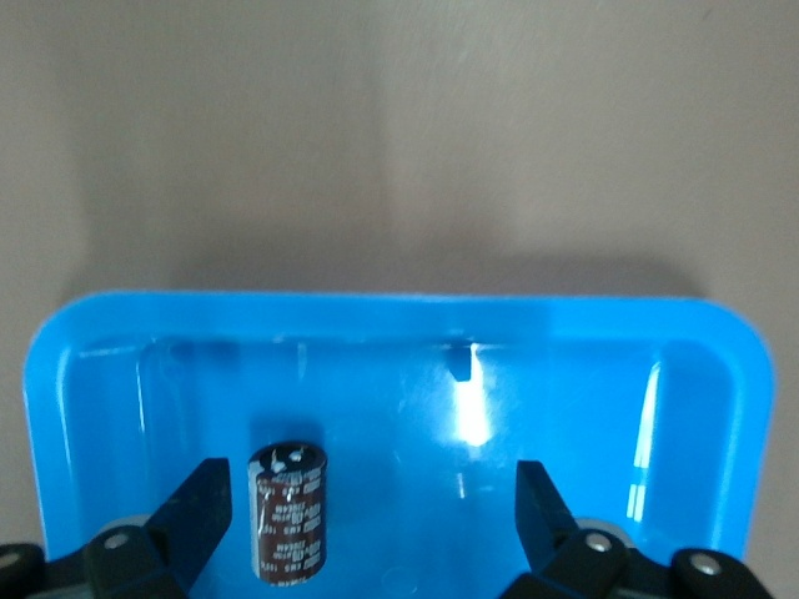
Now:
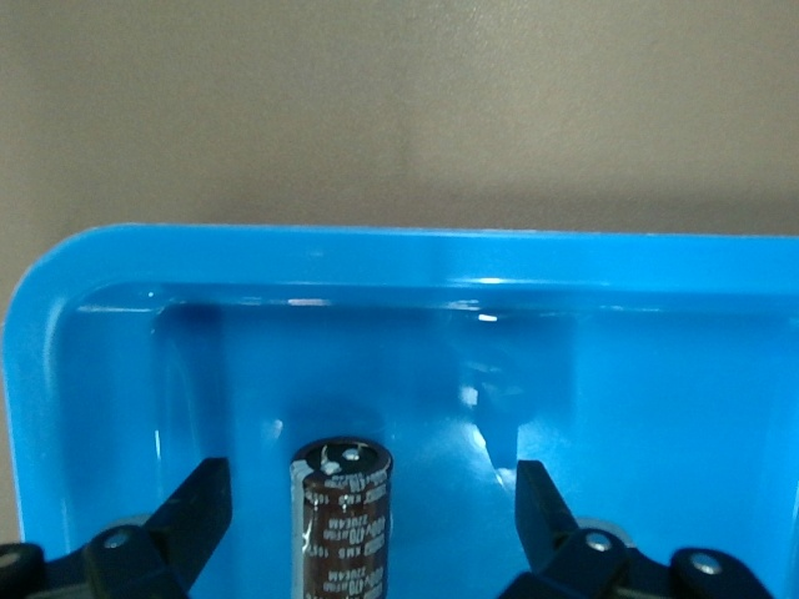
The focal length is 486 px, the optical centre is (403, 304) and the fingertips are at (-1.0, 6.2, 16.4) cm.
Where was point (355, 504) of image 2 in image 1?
[295, 494]
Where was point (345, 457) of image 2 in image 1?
[290, 458]
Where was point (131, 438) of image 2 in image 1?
[126, 447]
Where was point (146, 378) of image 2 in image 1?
[136, 399]
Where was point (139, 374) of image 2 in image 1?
[130, 397]
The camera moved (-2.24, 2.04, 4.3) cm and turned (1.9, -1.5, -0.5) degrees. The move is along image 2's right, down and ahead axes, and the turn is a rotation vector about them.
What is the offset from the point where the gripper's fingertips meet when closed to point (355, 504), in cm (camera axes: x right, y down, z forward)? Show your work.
In image 1: (295, 494)
Lens distortion: small
With the camera's turn undone = (295, 494) rotated by (-1.9, 1.5, 0.5) degrees = (305, 511)
Disparity in x = 305 - 355 = -50 px
Pixels from centre = 305 - 403 = -98 px
Depth = (focal length * move right - pixels from centre * move ahead) / disparity = (486 * (-2.24) - (-98) * 4.3) / (-50) = (-1088.64 - (-421.4)) / (-50) = -667.24 / (-50) = 13.3 cm
Right of the camera = (x - centre x) * depth / focal length = (355 - 403) * 13.3 / 486 = -1.3 cm
Down from the camera = (y - centre y) * depth / focal length = (504 - 304) * 13.3 / 486 = 5.5 cm
Offset = (right, down, depth) - fingertips = (-1.3, 5.5, 13.3) - (-1.0, 6.2, 16.4) = (-0.3, -0.7, -3.1) cm
Is that point where the fingertips would close? maybe
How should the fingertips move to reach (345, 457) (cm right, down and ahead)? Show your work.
In image 1: (290, 458)
Lens distortion: small
With the camera's turn undone = (290, 458) rotated by (-1.9, 1.5, 0.5) degrees = (301, 474)
Disparity in x = 301 - 345 = -44 px
Pixels from centre = 301 - 403 = -102 px
Depth = (focal length * move right - pixels from centre * move ahead) / disparity = (486 * (-2.24) - (-102) * 4.3) / (-44) = (-1088.64 - (-438.6)) / (-44) = -650.04 / (-44) = 14.8 cm
Right of the camera = (x - centre x) * depth / focal length = (345 - 403) * 14.8 / 486 = -1.8 cm
Down from the camera = (y - centre y) * depth / focal length = (457 - 304) * 14.8 / 486 = 4.7 cm
Offset = (right, down, depth) - fingertips = (-1.8, 4.7, 14.8) - (-1.0, 6.2, 16.4) = (-0.8, -1.5, -1.6) cm
Is that point where the fingertips would close? maybe
